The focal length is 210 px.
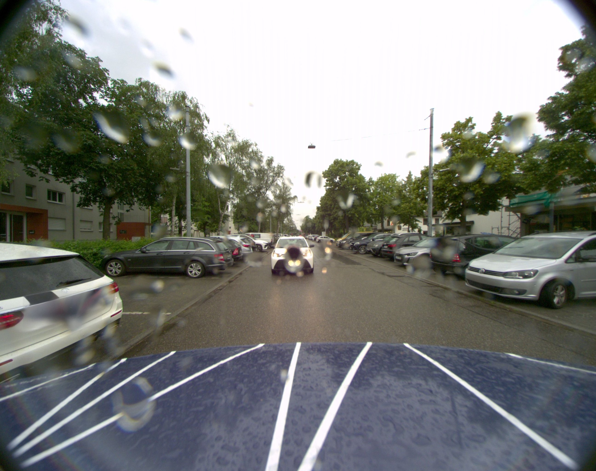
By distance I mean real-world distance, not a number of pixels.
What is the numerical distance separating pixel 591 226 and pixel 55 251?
2943 centimetres

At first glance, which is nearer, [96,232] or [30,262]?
[30,262]

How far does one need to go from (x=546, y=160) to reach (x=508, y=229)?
19.0 meters

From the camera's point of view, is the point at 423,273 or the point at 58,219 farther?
the point at 58,219

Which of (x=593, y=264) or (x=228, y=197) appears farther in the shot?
(x=228, y=197)

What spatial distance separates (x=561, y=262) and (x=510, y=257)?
3.77ft

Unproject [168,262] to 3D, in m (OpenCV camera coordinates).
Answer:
(-4.57, 0.88, 7.34)

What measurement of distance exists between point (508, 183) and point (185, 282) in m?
22.4

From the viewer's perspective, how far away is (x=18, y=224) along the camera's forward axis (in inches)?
597

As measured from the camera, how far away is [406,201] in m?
27.2

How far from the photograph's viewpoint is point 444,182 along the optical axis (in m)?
16.4

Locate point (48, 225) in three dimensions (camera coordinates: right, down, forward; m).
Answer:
(-18.99, -0.92, 15.87)

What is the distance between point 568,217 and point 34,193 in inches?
1778

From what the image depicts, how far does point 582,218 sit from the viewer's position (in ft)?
54.8

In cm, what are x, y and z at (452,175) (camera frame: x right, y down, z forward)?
(1195, -488, 1635)

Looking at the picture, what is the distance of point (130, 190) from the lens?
19.0 meters

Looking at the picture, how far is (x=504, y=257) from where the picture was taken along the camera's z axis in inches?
233

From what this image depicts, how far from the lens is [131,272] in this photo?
7.17m

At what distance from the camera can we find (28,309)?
207cm

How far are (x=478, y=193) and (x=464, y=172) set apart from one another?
216 cm

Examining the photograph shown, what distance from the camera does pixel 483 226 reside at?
1063 inches

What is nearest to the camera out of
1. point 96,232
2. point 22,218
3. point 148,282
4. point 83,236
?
point 148,282

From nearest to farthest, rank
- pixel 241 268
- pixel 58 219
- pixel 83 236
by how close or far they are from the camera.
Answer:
pixel 241 268 < pixel 58 219 < pixel 83 236
